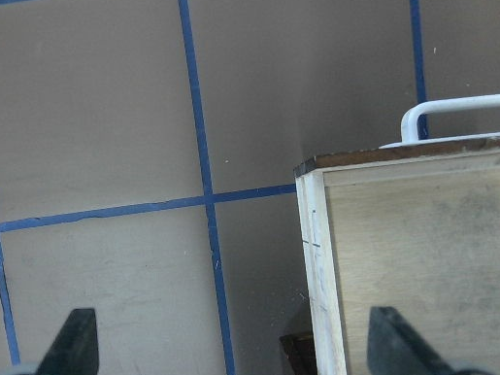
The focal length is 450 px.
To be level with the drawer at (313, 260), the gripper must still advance 7.9 inches.
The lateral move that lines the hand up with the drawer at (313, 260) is 2.9 inches to the right.
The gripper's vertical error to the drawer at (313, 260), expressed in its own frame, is 2.0 inches down.
